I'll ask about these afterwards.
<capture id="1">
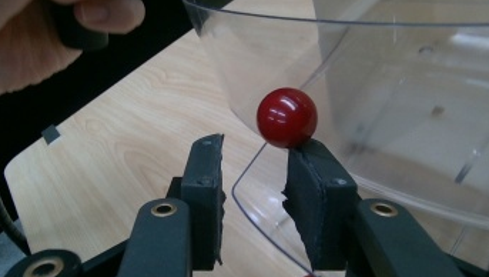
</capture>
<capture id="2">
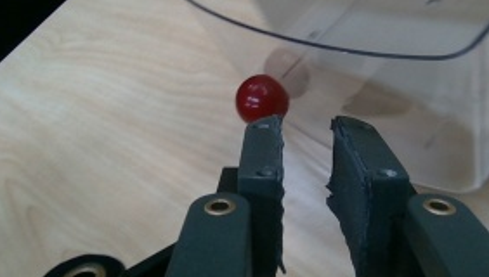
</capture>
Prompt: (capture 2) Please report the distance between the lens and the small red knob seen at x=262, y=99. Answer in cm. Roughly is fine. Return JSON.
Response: {"estimate_cm": 16}

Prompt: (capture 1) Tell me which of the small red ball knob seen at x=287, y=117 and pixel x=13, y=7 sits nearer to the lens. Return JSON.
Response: {"estimate": "small red ball knob seen at x=287, y=117"}

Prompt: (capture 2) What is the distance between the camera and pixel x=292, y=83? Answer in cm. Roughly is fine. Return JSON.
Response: {"estimate_cm": 19}

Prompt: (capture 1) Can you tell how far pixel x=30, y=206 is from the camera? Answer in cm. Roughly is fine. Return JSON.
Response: {"estimate_cm": 33}

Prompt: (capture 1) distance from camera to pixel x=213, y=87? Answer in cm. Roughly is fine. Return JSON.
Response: {"estimate_cm": 38}

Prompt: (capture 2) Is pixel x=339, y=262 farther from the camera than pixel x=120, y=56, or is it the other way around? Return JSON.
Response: {"estimate": "pixel x=120, y=56"}

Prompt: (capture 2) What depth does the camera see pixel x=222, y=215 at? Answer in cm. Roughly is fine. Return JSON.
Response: {"estimate_cm": 7}

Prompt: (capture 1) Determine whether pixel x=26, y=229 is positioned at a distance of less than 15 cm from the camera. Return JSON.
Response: {"estimate": false}

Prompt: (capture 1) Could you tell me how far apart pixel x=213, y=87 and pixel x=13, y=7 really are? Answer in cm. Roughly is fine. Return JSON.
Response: {"estimate_cm": 26}

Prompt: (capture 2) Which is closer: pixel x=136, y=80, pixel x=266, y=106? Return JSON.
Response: {"estimate": "pixel x=266, y=106"}

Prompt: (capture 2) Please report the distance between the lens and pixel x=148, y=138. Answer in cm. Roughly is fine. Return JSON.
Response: {"estimate_cm": 23}

